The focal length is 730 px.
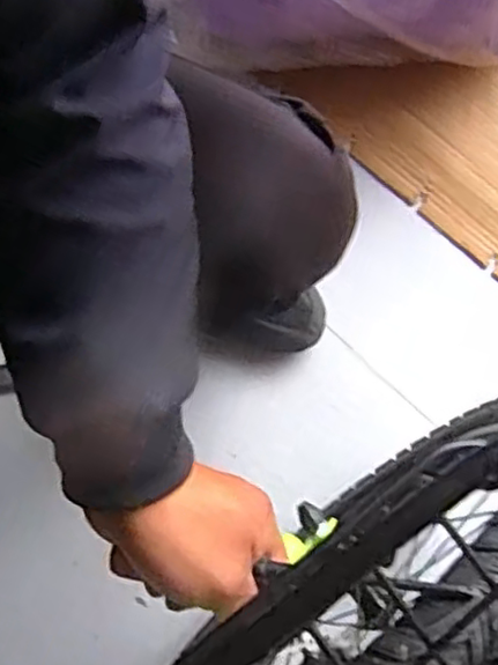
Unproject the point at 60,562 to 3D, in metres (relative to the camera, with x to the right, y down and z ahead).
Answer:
(-0.212, 0.250, 0.888)

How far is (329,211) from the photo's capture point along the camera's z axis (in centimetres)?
41.5

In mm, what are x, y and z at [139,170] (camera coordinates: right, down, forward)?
(-52, -79, 342)

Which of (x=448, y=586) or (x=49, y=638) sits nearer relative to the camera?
(x=448, y=586)

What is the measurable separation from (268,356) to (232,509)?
0.433m

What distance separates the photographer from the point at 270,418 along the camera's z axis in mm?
849

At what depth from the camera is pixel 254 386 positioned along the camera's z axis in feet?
2.805

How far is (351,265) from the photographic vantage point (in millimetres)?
870

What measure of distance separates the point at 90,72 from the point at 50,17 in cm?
2.9

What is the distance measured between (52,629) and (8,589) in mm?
66

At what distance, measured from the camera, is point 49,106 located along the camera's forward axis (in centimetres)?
31.3

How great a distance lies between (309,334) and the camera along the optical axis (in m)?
0.815

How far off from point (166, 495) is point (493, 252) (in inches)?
24.04

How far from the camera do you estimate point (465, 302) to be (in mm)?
864

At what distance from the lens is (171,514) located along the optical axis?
1.279ft

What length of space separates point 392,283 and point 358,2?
0.326 meters

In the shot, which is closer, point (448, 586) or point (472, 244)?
point (448, 586)

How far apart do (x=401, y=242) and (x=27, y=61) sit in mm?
639

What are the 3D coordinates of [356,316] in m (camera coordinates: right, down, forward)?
(0.127, -0.025, 0.861)

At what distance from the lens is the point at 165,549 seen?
1.273ft
